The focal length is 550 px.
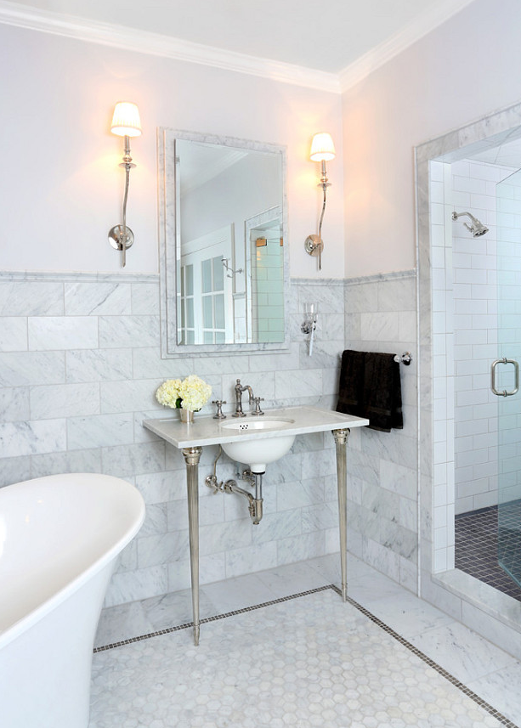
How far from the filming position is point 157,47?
2.71 meters

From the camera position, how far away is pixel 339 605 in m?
2.69

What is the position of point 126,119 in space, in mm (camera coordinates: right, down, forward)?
(-619, -1128, 2528)

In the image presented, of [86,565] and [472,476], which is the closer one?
[86,565]

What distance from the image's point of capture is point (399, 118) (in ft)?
9.06

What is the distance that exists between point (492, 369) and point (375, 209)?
1.09 metres

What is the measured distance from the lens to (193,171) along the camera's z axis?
280 centimetres

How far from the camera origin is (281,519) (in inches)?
123

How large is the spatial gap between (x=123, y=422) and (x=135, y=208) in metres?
1.06

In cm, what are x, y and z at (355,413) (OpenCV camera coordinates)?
(53, 27, 304)

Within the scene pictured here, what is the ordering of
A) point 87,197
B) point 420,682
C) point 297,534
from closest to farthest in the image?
point 420,682
point 87,197
point 297,534

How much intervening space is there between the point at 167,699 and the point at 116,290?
5.78ft

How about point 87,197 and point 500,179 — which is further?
point 500,179

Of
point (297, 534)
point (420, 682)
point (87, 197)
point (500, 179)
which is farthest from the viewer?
point (500, 179)

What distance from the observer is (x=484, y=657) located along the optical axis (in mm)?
2240

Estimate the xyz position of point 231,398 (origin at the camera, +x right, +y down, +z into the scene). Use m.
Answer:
(-0.16, 0.19, 2.97)

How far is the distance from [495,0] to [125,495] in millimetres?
2430

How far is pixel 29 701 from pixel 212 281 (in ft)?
6.29

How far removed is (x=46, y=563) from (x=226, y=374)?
126 cm

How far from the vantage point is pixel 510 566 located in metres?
2.46

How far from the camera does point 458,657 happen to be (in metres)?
2.24

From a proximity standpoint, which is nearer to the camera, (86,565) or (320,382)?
(86,565)

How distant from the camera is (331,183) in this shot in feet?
10.3
